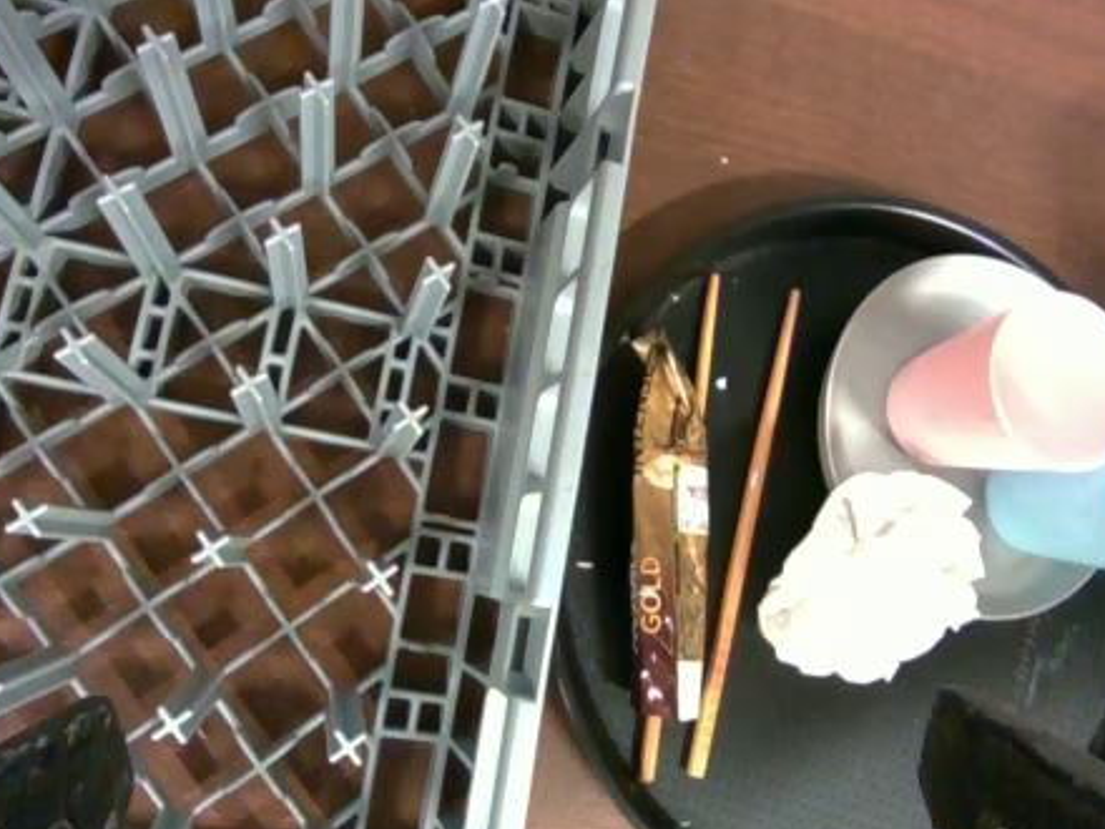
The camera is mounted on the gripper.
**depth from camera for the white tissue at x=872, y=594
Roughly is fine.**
35 centimeters.

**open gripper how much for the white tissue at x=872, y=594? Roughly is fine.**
8 centimeters.

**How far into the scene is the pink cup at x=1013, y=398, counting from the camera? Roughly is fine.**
34 centimeters.

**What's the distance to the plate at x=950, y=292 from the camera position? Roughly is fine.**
42 centimeters.

